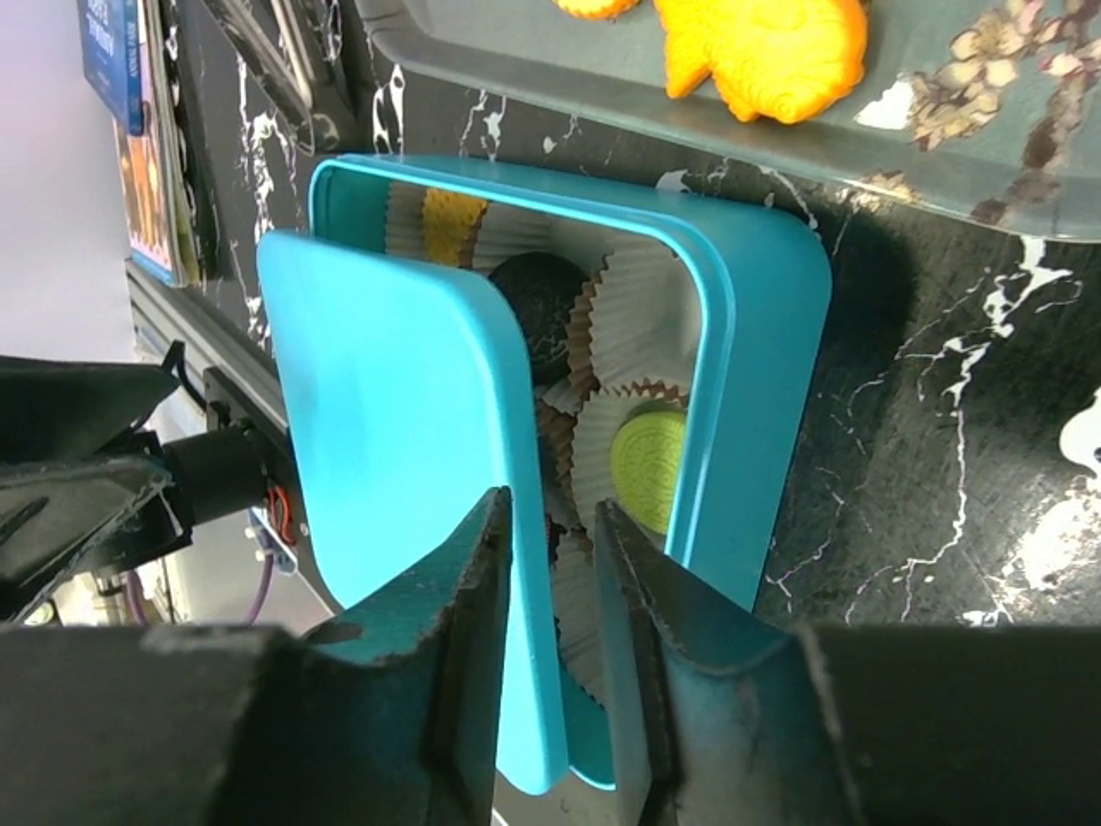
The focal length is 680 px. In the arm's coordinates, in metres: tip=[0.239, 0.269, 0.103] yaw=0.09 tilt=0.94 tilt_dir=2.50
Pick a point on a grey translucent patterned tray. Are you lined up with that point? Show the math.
Grey translucent patterned tray: pixel (981, 133)
Going straight down, the gripper lands at: (760, 420)
Offset right in the picture ≈ 0.051 m
Offset up in the picture ≈ 0.079 m
Picture right, in the arm's axes = (cos(yaw), sin(yaw)) = (cos(0.09), sin(0.09)) = (0.996, 0.090)
Picture up, in the arm's axes = (-sin(yaw), cos(yaw)) = (-0.090, 0.996)
Move = offset right × picture right + offset up × picture up = 0.051 × (0.996, 0.090) + 0.079 × (-0.090, 0.996) = (0.044, 0.083) m
Goal = tip + move = (0.239, 0.269) + (0.044, 0.083) = (0.283, 0.352) m
Distance to move = √(0.044² + 0.083²) = 0.094 m
Lined up (within 0.02 m)? 0.094 ≥ 0.02, so no
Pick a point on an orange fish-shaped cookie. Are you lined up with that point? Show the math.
Orange fish-shaped cookie: pixel (785, 59)
Going straight down, the gripper lands at: (760, 420)
Offset right in the picture ≈ 0.013 m
Offset up in the picture ≈ 0.096 m
Picture right, in the arm's axes = (cos(yaw), sin(yaw)) = (cos(0.09), sin(0.09)) = (0.996, 0.090)
Picture up, in the arm's axes = (-sin(yaw), cos(yaw)) = (-0.090, 0.996)
Move = offset right × picture right + offset up × picture up = 0.013 × (0.996, 0.090) + 0.096 × (-0.090, 0.996) = (0.004, 0.097) m
Goal = tip + move = (0.239, 0.269) + (0.004, 0.097) = (0.243, 0.366) m
Distance to move = √(0.004² + 0.097²) = 0.097 m
Lined up (within 0.02 m)? 0.097 ≥ 0.02, so no
